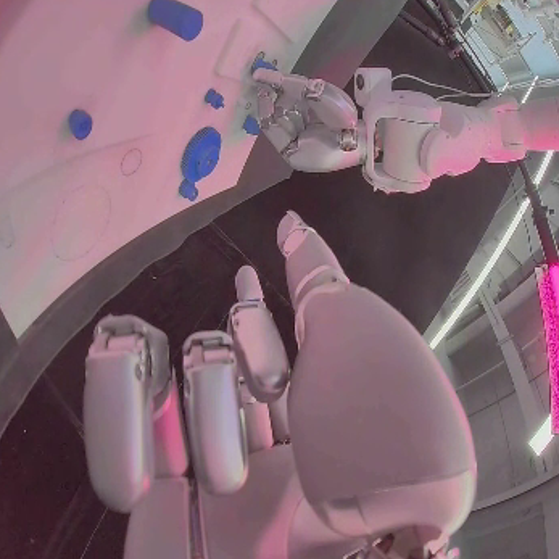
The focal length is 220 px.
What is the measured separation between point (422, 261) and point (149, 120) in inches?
49.57

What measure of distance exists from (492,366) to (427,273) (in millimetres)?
2167

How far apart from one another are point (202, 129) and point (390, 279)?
3.565 feet

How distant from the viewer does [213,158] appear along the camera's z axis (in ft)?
0.868

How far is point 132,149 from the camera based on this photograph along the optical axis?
0.539 ft

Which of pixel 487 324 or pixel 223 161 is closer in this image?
pixel 223 161

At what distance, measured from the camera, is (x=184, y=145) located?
0.749 ft

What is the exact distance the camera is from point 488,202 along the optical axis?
93.3 centimetres

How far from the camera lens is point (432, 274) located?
1049 millimetres

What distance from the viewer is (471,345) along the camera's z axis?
6.900ft

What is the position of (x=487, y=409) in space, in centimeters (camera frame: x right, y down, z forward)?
(261.2, 126.4, 170.2)

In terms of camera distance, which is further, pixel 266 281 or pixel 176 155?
pixel 266 281

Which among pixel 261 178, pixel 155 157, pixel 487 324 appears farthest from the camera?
pixel 487 324

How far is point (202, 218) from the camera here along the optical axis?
1.295 feet

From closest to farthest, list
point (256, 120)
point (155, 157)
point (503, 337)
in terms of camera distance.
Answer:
point (155, 157) < point (256, 120) < point (503, 337)

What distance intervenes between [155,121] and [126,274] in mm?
172

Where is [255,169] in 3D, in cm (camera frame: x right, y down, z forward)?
(-5.8, -20.0, 47.9)

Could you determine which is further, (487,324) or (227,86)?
(487,324)

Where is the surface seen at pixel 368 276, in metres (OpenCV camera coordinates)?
(0.455, -0.020, 1.060)

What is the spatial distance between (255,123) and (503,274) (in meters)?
3.642

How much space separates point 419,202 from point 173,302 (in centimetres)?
119.0

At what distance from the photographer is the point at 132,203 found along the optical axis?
20.5 centimetres

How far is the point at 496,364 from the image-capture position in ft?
5.702
